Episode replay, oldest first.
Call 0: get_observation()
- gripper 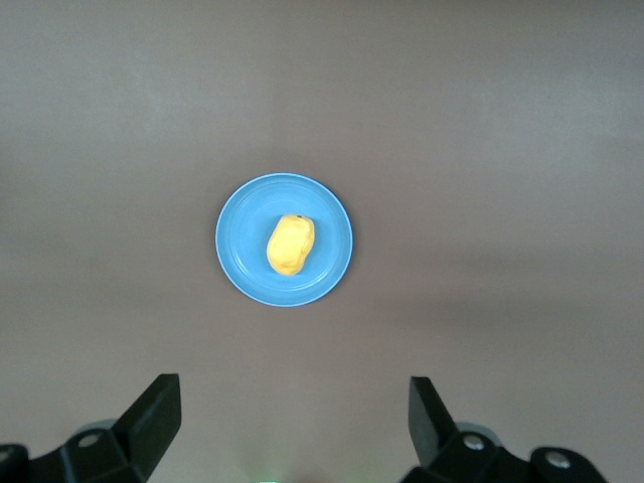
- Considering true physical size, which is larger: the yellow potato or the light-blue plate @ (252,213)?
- the light-blue plate
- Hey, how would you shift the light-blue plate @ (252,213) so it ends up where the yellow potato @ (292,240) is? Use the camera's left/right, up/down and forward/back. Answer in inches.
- 2.4 inches to the right; 1.6 inches down; 1.4 inches back
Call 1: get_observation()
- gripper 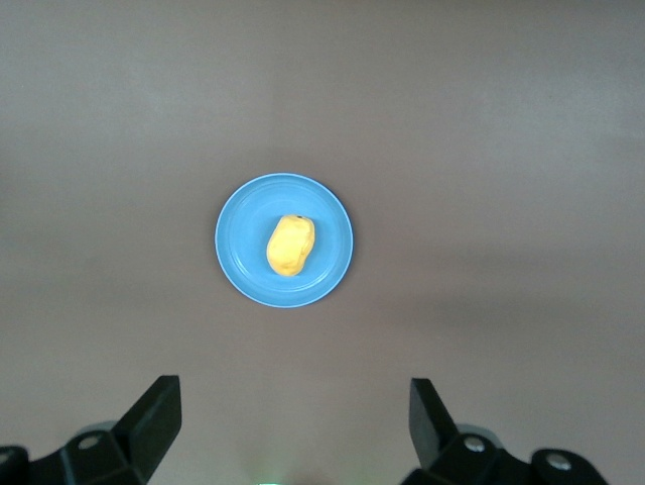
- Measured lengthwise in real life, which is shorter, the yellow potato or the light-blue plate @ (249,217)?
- the yellow potato
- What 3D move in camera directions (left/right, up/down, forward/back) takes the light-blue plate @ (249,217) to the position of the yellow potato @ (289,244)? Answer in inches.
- 2.5 inches to the right; 1.6 inches down; 1.4 inches back
